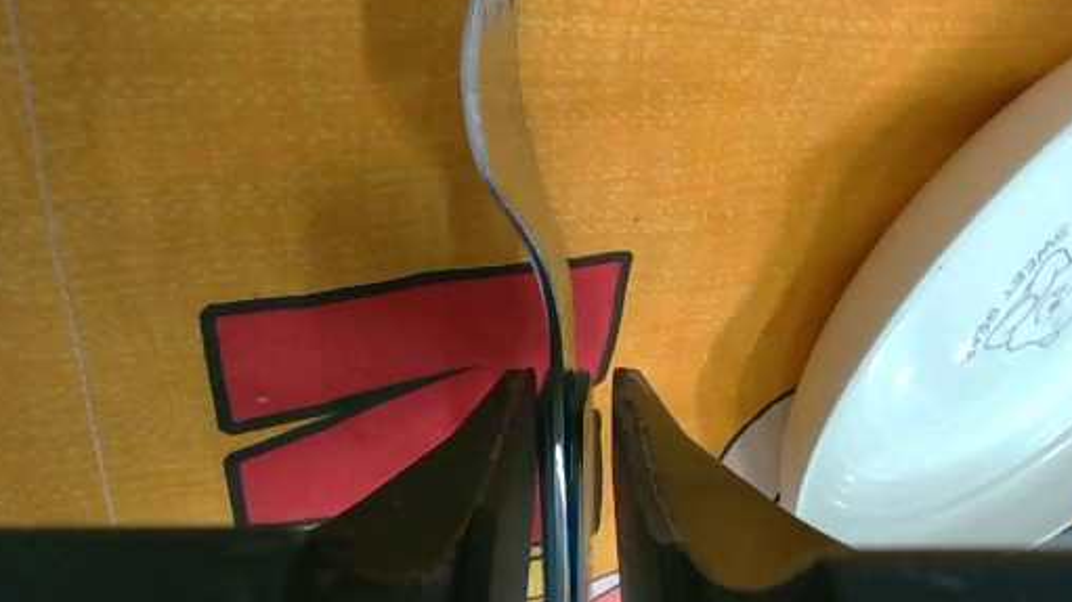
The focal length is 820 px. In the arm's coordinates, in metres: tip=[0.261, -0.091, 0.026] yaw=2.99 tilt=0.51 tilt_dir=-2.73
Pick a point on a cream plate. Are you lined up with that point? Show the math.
Cream plate: at (1020, 351)
Where the gripper would land: (571, 390)
Offset right in the picture ≈ 0.149 m
Offset up in the picture ≈ -0.052 m, after correcting for the viewing angle (in raw pixels, the point is above the landing spot)
Picture right, in the arm's axes = (cos(yaw), sin(yaw)) = (cos(2.99), sin(2.99)) = (-0.989, 0.151)
Picture up, in the arm's axes = (-sin(yaw), cos(yaw)) = (-0.151, -0.989)
Move = offset right * picture right + offset up * picture up = 0.149 * (-0.989, 0.151) + (-0.052) * (-0.151, -0.989) = (-0.140, 0.074) m
New position = tip + move = (0.261, -0.091) + (-0.140, 0.074) = (0.121, -0.017) m
Distance to move = sqrt((-0.140)^2 + 0.074^2) = 0.158 m
Lined up (within 0.02 m)? 0.158 >= 0.02, so no
